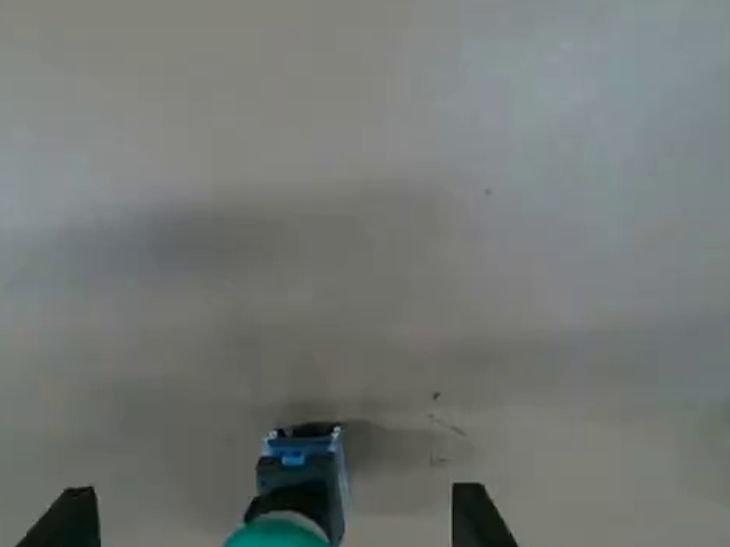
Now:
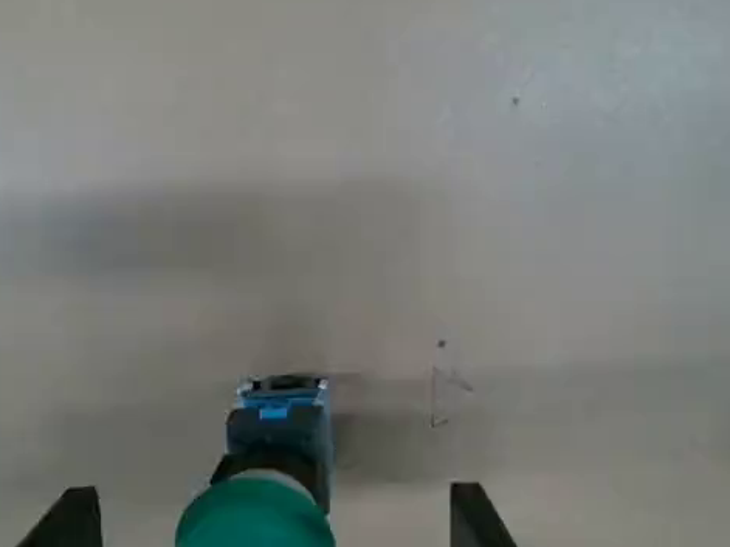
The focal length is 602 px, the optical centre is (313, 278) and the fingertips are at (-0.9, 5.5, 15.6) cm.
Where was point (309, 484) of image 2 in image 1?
[323, 523]
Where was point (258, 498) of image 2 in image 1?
[279, 535]
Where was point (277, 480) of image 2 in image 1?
[296, 521]
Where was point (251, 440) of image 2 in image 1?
[275, 484]
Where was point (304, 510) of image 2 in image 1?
[316, 545]
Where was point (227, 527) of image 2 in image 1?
out of view
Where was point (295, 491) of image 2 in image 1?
[311, 531]
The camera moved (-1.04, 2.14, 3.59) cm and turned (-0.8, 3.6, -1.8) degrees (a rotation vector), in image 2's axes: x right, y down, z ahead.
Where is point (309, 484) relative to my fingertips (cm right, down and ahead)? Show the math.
Same point in image 1: (323, 523)
Lens distortion: small
Corrected for the turn = (323, 523) rotated by (0.8, -3.6, 1.8) degrees = (278, 513)
Disparity in x = 278 - 309 = -31 px
Pixels from centre = 278 - 313 = -35 px
Depth = (focal length × move right - pixels from centre × move ahead) / disparity = (602 × (-1.04) - (-35) × 3.59) / (-31) = (-626.08 - (-125.65)) / (-31) = -500.43 / (-31) = 16.1 cm
Right of the camera = (x - centre x) × depth / focal length = (309 - 313) × 16.1 / 602 = -0.1 cm
Down from the camera = (y - centre y) × depth / focal length = (484 - 278) × 16.1 / 602 = 5.5 cm
Offset = (right, down, depth) - fingertips = (-0.1, 5.5, 16.1) - (-0.9, 5.5, 15.6) = (0.8, 0.0, 0.5) cm
If I closed now, would that point be between the fingertips? maybe
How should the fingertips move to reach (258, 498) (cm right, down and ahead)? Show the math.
Same point in image 1: (279, 535)
Lens distortion: small
Corrected for the turn = (279, 535) rotated by (0.8, -3.6, 1.8) degrees = (233, 525)
Disparity in y = 525 - 498 = 27 px
Pixels from centre = 525 - 278 = 247 px
Depth = (focal length × move down - pixels from centre × move ahead) / disparity = (602 × 2.14 - 247 × 3.59) / 27 = (1288.28 - 886.73) / 27 = 401.55 / 27 = 14.9 cm
Right of the camera = (x - centre x) × depth / focal length = (258 - 313) × 14.9 / 602 = -1.4 cm
Down from the camera = (y - centre y) × depth / focal length = (498 - 278) × 14.9 / 602 = 5.4 cm
Offset = (right, down, depth) - fingertips = (-1.4, 5.4, 14.9) - (-0.9, 5.5, 15.6) = (-0.5, -0.1, -0.7) cm
If I closed now, would that point be between the fingertips? yes
